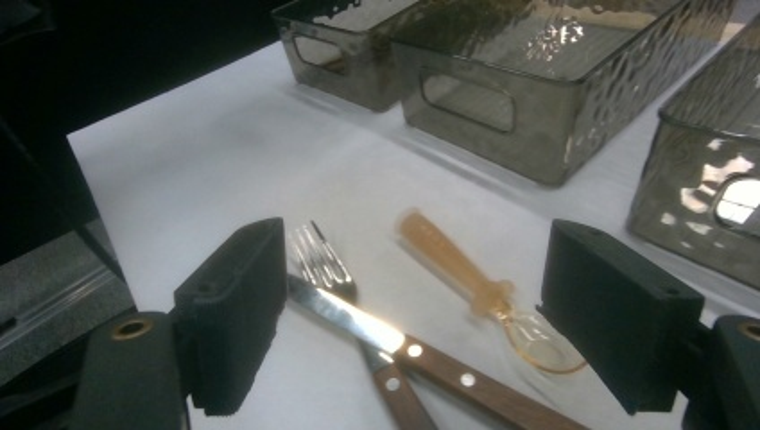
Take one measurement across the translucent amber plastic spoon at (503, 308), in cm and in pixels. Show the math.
Actual size ~ 12.0 cm
Edges: (409, 214), (567, 373)
Apparent size = sqrt((567 - 409)**2 + (373 - 214)**2) = 224 px
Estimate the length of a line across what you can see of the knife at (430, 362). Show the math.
Actual size ~ 1.3 cm
Edges: (424, 374), (437, 349)
Apparent size = sqrt((437 - 424)**2 + (374 - 349)**2) = 28 px
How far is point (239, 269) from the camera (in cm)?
7.2
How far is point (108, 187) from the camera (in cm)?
36.8
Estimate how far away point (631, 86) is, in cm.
25.8
